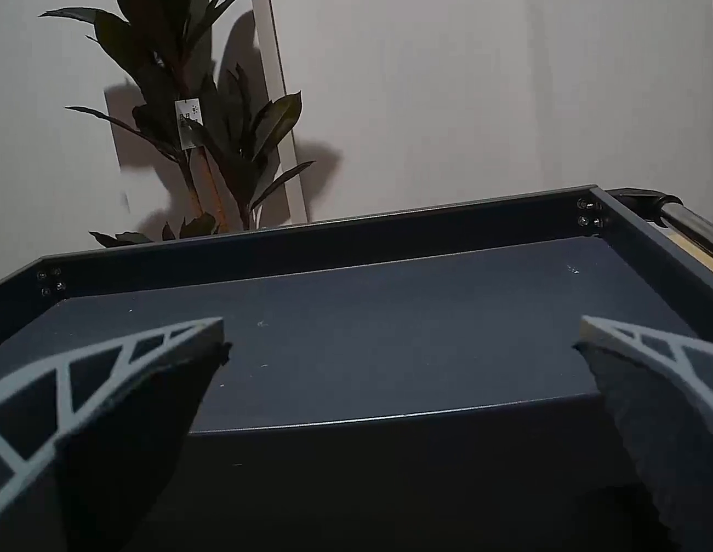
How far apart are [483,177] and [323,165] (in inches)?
20.84

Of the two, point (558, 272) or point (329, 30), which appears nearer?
point (558, 272)

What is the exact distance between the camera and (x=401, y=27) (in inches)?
60.65

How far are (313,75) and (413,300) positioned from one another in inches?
51.89

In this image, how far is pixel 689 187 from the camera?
56.91 inches

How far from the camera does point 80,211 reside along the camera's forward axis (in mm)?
1870

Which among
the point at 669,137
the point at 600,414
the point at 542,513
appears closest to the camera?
the point at 600,414

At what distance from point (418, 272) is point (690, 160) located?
1293mm

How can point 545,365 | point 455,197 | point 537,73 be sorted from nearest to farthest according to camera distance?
point 545,365 < point 537,73 < point 455,197

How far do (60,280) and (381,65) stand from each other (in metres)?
1.22

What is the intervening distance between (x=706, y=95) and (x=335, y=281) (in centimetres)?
137.5

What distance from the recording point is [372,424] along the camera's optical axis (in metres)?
0.26

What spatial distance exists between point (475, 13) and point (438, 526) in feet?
4.70

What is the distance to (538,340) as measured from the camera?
401 mm

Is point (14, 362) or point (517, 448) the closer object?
point (517, 448)

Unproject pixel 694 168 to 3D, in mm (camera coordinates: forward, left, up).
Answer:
(1424, -996, 293)

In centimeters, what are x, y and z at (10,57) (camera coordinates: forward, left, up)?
(169.5, 120.7, 71.3)

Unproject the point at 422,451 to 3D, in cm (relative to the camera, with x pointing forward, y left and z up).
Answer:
(26.4, -3.1, -8.5)

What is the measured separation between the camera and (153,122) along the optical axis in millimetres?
1393

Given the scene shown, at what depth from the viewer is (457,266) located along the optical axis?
55.8 centimetres

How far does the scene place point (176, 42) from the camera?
128.6 centimetres

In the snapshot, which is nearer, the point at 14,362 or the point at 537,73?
the point at 14,362

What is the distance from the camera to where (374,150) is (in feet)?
5.58
